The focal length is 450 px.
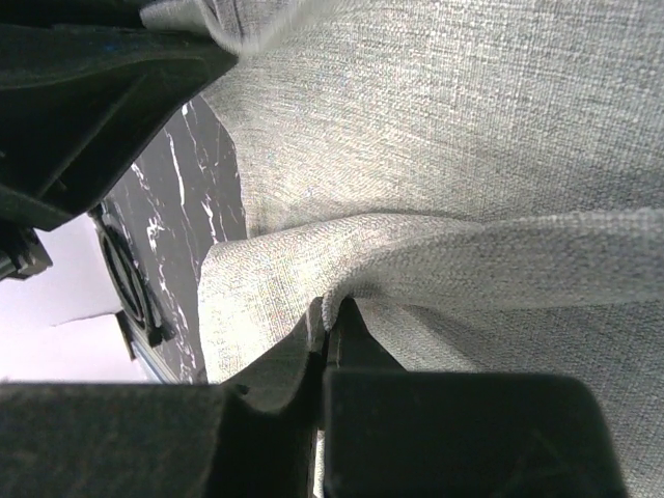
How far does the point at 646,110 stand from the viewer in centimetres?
8.3

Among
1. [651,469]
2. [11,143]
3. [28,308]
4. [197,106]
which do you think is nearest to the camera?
[651,469]

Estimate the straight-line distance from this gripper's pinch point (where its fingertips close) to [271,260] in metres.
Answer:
0.06

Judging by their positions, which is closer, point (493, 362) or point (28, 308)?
point (493, 362)

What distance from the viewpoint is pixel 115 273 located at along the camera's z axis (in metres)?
0.61

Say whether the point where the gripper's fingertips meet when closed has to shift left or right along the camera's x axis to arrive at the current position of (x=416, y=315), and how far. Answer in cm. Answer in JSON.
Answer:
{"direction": "right", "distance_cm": 2.9}

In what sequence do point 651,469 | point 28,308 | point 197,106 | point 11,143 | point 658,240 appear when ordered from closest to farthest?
point 658,240, point 651,469, point 11,143, point 197,106, point 28,308

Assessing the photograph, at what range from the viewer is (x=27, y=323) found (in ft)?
2.00

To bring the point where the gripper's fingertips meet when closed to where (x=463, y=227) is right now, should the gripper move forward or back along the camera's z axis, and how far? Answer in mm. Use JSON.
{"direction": "back", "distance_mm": 27}

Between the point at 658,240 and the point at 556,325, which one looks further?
the point at 556,325

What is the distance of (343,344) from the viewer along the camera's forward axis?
9.8 centimetres

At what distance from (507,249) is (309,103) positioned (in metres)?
0.09

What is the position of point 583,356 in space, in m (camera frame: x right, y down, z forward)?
(0.063, 0.027, 0.109)

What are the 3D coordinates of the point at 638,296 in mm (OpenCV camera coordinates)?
(65, 10, 92)

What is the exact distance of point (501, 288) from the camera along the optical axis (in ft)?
0.37

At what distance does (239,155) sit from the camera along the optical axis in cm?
21.1

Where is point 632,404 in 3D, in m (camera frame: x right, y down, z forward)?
(0.072, 0.037, 0.103)

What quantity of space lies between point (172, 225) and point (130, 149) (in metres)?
0.19

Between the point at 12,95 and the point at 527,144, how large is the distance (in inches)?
5.07

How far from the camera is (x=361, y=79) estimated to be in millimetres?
138

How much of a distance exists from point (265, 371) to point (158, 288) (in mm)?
405

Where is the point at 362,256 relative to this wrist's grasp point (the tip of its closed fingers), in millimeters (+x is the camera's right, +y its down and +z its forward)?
(10, -17, -1)

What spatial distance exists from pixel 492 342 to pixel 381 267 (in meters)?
0.04

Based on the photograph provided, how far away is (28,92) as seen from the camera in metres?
0.12

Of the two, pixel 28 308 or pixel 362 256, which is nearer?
pixel 362 256

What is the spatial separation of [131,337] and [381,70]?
69.9 cm

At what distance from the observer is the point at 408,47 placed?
121 mm
